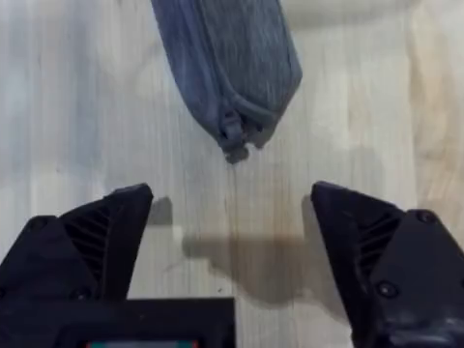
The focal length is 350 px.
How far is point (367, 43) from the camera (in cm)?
26.0
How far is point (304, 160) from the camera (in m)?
0.258
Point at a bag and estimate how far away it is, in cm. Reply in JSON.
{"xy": [228, 43], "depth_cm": 18.9}
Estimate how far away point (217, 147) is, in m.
0.260
